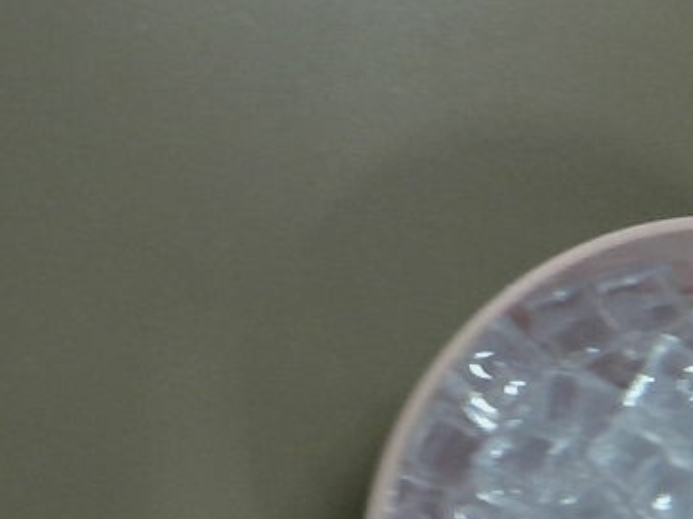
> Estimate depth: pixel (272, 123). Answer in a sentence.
Pixel (272, 123) sits about 32.6 centimeters away.
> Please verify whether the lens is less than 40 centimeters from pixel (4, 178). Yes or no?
yes
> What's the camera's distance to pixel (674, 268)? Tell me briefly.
Estimated at 27.5 centimeters.
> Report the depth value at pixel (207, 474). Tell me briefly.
Roughly 31.0 centimeters from the viewpoint.
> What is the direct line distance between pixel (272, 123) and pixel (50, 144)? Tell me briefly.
roughly 8.2 centimeters
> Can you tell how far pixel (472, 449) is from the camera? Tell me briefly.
Close to 26.8 centimeters.
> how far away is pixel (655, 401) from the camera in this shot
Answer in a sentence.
It's 27.3 centimeters away.
